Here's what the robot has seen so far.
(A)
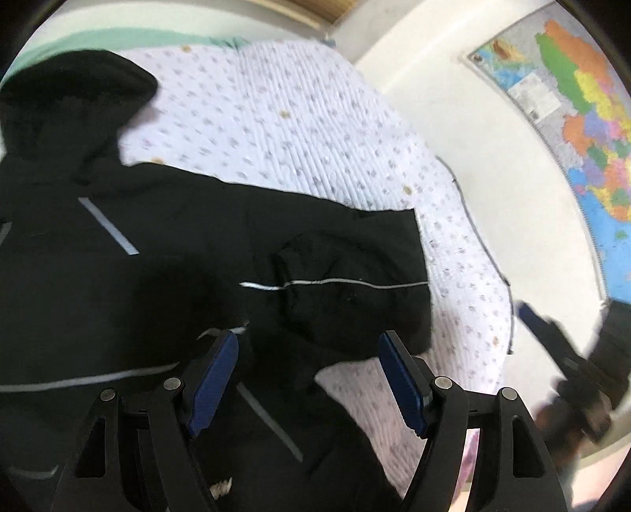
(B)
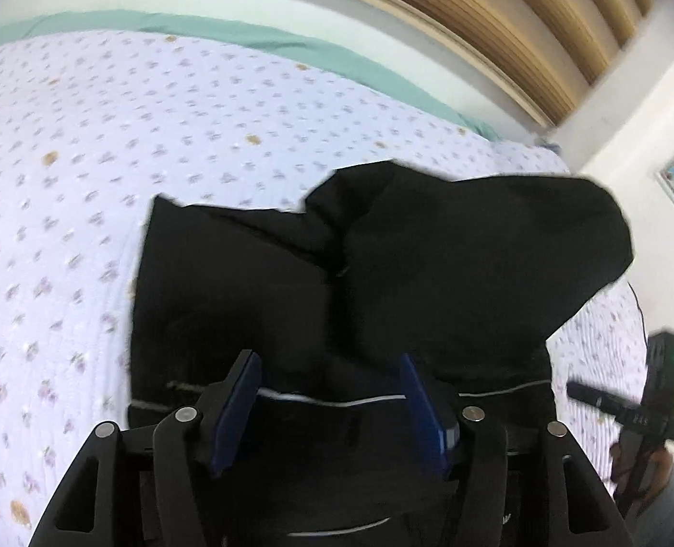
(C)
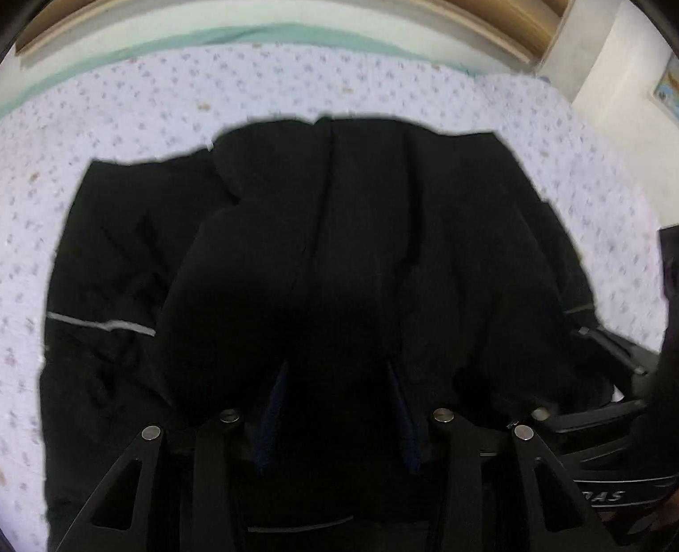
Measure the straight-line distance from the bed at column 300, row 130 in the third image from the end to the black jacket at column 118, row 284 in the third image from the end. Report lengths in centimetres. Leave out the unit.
30.7
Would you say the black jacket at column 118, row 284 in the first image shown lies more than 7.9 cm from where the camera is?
yes
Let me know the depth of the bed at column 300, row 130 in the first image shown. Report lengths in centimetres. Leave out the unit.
31.9
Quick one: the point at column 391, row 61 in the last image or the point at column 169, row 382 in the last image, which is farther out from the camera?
point at column 391, row 61 in the last image
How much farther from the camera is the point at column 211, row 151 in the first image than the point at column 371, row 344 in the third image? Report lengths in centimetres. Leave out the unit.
15.6
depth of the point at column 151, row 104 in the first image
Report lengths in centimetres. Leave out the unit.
22.2
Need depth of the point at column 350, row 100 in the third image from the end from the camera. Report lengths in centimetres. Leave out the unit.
34.0
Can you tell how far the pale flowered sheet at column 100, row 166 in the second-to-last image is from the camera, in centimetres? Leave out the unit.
22.9
